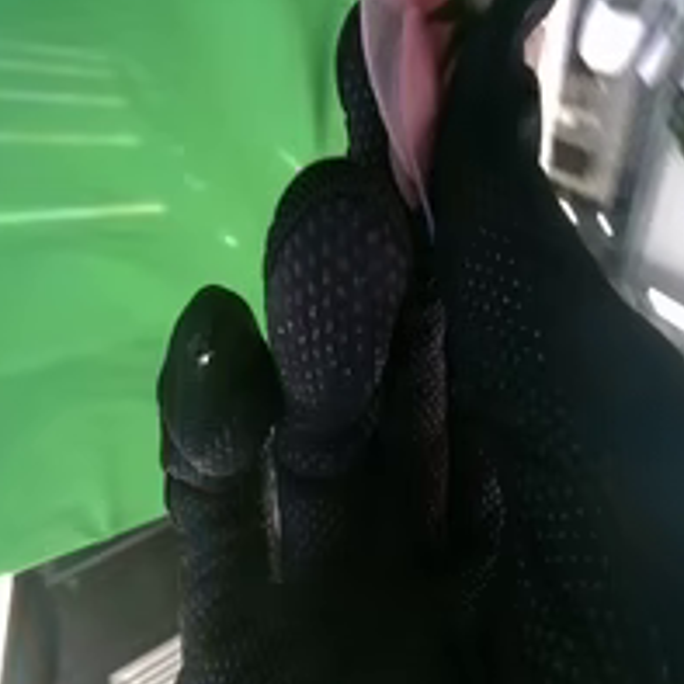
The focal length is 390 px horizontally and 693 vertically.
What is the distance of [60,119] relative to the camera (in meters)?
0.917

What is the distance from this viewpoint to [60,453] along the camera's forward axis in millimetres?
1153

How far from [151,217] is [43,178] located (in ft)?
0.774

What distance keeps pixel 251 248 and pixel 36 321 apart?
56.5 centimetres

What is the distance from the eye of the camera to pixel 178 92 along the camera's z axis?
39.99 inches

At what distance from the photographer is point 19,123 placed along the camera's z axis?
88.4cm

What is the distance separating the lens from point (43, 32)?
85.3 cm

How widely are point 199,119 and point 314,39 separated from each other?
1.179ft

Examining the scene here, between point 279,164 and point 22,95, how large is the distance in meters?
0.608

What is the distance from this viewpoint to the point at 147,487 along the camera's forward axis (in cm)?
132.3

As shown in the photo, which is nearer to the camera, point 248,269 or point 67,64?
point 67,64

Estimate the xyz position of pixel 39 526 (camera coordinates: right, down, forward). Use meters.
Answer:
(-0.875, 0.300, 1.162)

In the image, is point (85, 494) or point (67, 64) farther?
point (85, 494)

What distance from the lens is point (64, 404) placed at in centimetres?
112.6

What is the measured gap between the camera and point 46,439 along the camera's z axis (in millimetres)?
1122

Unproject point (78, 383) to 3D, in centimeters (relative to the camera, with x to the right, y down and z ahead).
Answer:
(-75.0, 6.6, 113.4)
